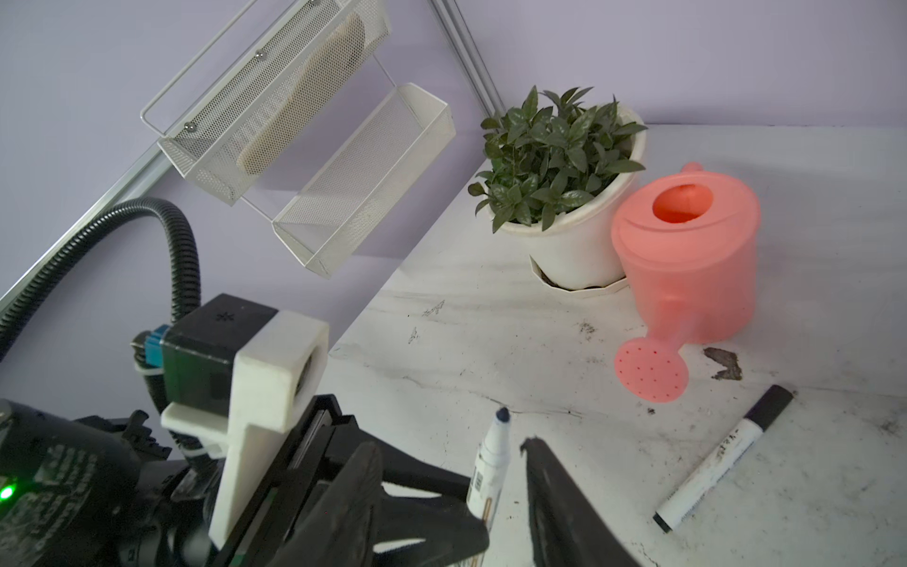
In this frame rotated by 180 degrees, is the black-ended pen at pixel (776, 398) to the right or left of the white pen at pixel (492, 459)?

left

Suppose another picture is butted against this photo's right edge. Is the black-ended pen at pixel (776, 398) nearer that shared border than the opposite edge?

yes

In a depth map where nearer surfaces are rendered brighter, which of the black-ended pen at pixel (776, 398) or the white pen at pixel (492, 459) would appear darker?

the black-ended pen

